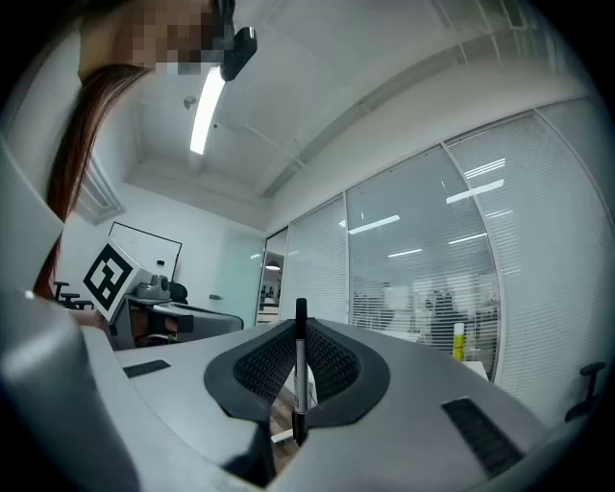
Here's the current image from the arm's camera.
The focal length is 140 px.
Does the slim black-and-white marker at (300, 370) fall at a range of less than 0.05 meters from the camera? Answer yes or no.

no

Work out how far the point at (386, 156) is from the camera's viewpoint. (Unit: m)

1.2 meters

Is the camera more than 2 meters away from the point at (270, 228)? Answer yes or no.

yes

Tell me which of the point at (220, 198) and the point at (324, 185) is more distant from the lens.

the point at (220, 198)

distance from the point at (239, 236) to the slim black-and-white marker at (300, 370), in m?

2.9 meters

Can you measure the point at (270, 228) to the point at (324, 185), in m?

1.5 meters

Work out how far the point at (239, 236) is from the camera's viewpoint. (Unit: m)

2.6 meters

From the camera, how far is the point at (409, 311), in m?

0.8 meters

